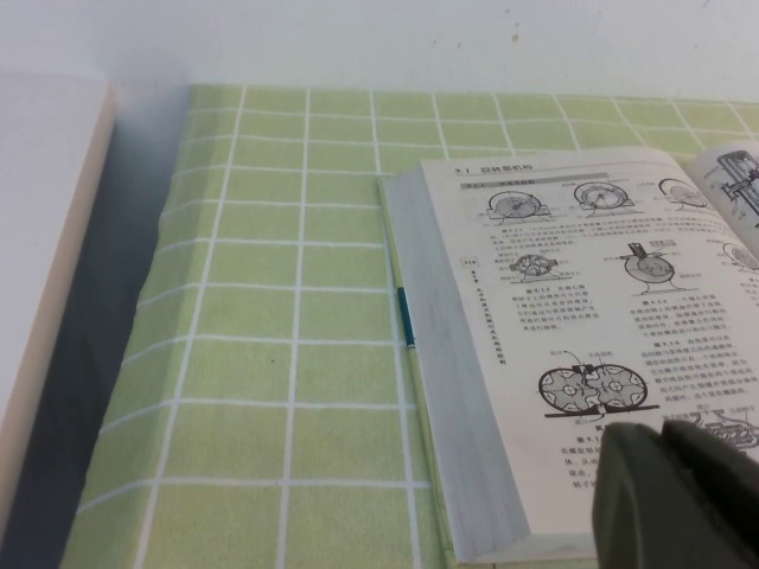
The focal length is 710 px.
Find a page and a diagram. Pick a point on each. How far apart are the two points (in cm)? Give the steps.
Page: at (726, 172), depth ~ 45.3 cm
Diagram: at (506, 206), depth ~ 42.1 cm
Offset in the image plane ~ 14.5 cm
Depth offset = 45.3 - 42.1 = 3.2 cm
Straight-line distance = sqrt(offset in the image plane**2 + depth offset**2) = sqrt(14.5**2 + 3.2**2) = 14.8 cm
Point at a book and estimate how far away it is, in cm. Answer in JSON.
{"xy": [578, 287], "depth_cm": 36.0}
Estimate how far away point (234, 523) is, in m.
0.27
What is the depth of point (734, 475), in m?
0.09
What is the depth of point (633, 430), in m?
0.11
